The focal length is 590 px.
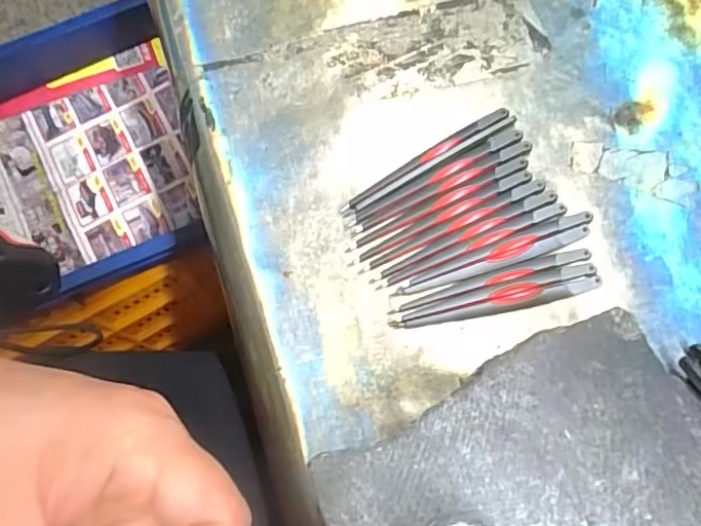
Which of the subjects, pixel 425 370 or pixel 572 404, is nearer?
pixel 572 404

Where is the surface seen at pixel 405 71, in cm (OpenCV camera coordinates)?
(3.2, -11.2, 34.3)

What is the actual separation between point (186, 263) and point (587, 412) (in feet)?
1.676

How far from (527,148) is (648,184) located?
0.068 m

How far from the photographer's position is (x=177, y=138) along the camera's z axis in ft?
2.132

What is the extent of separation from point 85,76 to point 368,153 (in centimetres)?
48.2

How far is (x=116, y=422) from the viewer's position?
0.166 m

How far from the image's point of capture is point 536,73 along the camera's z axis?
1.118 ft

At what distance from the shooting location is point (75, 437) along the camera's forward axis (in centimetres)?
16.1

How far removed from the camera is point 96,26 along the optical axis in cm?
63.4

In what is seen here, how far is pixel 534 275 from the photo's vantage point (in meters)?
0.304

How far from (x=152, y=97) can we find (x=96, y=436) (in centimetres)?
57.6

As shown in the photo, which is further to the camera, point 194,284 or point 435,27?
point 194,284

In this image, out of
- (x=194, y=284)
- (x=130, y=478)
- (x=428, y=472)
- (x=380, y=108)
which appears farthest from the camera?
(x=194, y=284)

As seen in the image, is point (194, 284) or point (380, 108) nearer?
point (380, 108)

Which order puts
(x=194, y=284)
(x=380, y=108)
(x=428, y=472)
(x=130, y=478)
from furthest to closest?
(x=194, y=284) → (x=380, y=108) → (x=428, y=472) → (x=130, y=478)

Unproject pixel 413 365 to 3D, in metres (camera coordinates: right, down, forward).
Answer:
(0.031, 0.051, 0.295)

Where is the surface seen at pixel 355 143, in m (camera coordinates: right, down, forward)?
(0.003, -0.067, 0.332)

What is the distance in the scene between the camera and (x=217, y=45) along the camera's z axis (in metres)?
0.351

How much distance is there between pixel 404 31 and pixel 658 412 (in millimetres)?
247

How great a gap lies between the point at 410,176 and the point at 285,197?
0.069 meters

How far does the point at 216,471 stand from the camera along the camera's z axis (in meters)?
0.173

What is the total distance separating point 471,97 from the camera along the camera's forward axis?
33.7 cm
